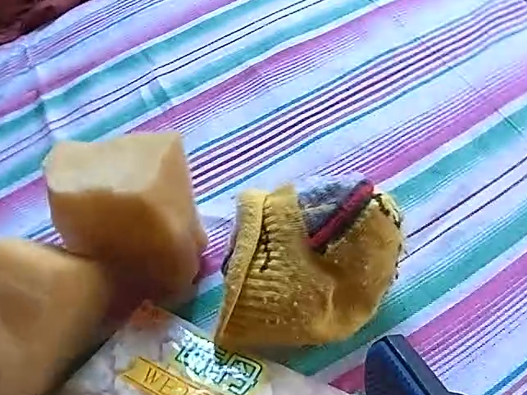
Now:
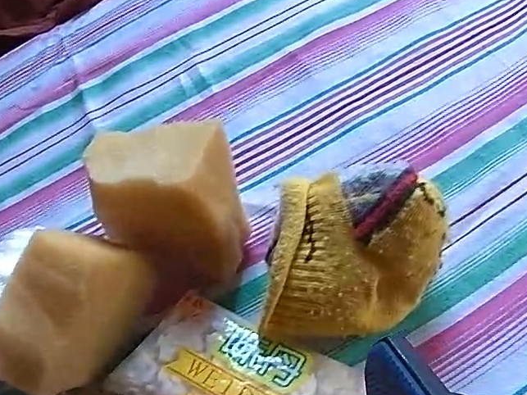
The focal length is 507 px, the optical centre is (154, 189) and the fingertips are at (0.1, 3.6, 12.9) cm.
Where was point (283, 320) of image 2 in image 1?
[239, 329]
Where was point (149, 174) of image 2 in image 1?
[108, 184]
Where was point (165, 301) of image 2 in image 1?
[121, 310]
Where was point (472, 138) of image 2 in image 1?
[430, 152]
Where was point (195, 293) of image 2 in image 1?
[151, 303]
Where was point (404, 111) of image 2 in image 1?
[362, 125]
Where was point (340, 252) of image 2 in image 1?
[295, 262]
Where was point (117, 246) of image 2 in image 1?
[76, 255]
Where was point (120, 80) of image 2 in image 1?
[82, 91]
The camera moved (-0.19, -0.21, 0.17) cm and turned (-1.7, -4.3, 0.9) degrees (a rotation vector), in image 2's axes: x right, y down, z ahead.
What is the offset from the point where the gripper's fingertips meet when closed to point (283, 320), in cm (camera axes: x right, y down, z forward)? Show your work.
In image 1: (239, 329)
Lens distortion: small
Corrected for the turn = (239, 329) rotated by (1.7, 4.3, -0.9) degrees = (280, 313)
Disparity in y = 313 − 320 = -7 px, too small to triangulate
Estimated depth ≈ 17.3 cm
Right of the camera ≈ 4.6 cm
Down from the camera ≈ 4.7 cm
Offset = (right, down, depth) − fingertips = (4.6, 4.7, 17.3) − (0.1, 3.6, 12.9) = (4.5, 1.1, 4.4) cm
Is that point where the fingertips would close? no
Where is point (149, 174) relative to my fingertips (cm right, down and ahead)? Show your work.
In image 1: (108, 184)
Lens distortion: small
Corrected for the turn = (108, 184) rotated by (1.7, 4.3, -0.9) degrees = (146, 169)
Disparity in y = 169 − 174 = -5 px, too small to triangulate
Estimated depth ≈ 19.8 cm
Right of the camera = (x − centre x) × depth ÷ focal length = (149 − 154) × 19.8 ÷ 507 = -0.2 cm
Down from the camera = (y − centre y) × depth ÷ focal length = (174 − 189) × 19.8 ÷ 507 = -0.6 cm
Offset = (right, down, depth) − fingertips = (-0.2, -0.6, 19.8) − (0.1, 3.6, 12.9) = (-0.3, -4.2, 6.9) cm
Is that point where the fingertips would close? no
